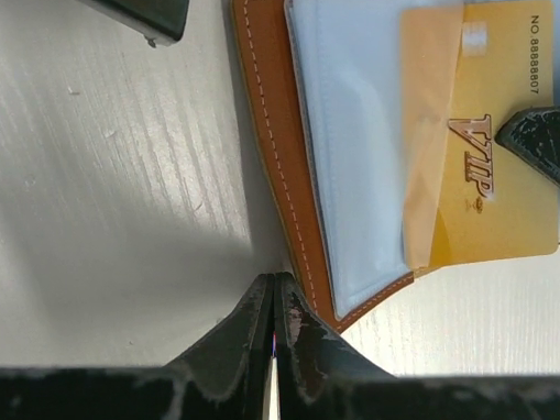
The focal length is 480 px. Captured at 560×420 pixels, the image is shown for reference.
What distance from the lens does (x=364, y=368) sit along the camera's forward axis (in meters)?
0.076

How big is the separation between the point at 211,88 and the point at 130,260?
4.7 centimetres

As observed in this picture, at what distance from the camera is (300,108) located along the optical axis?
0.127 metres

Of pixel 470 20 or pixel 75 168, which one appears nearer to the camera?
pixel 75 168

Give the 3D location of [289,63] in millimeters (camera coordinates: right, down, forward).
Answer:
(2, -37, 122)

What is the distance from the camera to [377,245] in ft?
0.483

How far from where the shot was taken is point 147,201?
0.386 feet

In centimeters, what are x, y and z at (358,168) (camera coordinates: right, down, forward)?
(2.2, -1.2, 13.6)

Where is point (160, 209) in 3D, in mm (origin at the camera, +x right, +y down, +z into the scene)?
(-30, 0, 120)

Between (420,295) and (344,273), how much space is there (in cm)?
4.6

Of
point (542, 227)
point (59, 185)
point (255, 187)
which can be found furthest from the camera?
point (542, 227)

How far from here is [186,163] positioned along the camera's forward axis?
0.120 metres

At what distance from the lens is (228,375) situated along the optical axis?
7.3 centimetres

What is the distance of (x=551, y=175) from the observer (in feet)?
0.465

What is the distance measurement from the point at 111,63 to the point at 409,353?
145 mm

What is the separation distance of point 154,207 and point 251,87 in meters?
0.039

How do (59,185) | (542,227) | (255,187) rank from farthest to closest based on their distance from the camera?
(542,227)
(255,187)
(59,185)

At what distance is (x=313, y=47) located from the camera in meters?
0.120

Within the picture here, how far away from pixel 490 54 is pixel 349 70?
1.90 inches

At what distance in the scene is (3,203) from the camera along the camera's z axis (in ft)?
0.338

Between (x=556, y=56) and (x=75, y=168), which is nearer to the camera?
(x=75, y=168)

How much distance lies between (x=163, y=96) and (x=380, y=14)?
6.0 cm

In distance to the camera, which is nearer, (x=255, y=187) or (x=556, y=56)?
(x=255, y=187)
